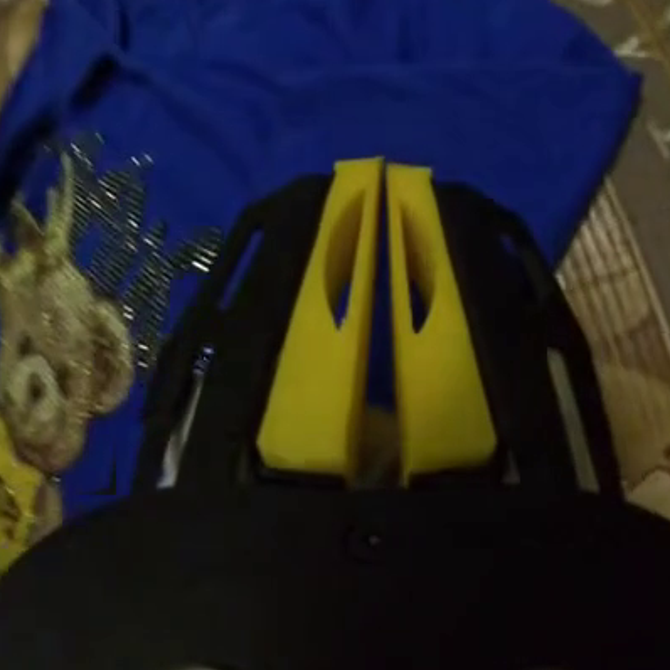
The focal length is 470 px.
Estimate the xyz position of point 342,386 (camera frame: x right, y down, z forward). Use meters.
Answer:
(0.001, 0.008, 0.074)

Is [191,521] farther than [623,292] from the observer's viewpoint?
No

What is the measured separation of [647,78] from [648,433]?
0.567 feet

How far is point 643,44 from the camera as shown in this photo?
0.596 ft

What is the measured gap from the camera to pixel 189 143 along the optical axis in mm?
289

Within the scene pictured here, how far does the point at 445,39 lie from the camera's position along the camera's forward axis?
22.0 cm

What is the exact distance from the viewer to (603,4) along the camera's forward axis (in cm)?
19.0

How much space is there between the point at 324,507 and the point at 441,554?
15 millimetres

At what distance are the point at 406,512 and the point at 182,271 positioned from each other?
25.4 cm

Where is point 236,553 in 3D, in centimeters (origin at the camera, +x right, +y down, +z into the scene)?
(-1.2, 2.6, 5.5)

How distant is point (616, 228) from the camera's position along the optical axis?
0.187m

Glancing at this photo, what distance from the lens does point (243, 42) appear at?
0.908 ft

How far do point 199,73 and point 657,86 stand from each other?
293mm

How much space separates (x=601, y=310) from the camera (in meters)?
0.189

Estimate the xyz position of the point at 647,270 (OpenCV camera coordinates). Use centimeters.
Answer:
(13.7, -2.1, 18.1)

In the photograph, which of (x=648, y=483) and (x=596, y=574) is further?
(x=648, y=483)

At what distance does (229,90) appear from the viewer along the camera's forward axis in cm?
27.6

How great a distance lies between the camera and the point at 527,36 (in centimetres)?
20.0

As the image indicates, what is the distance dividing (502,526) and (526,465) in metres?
0.014
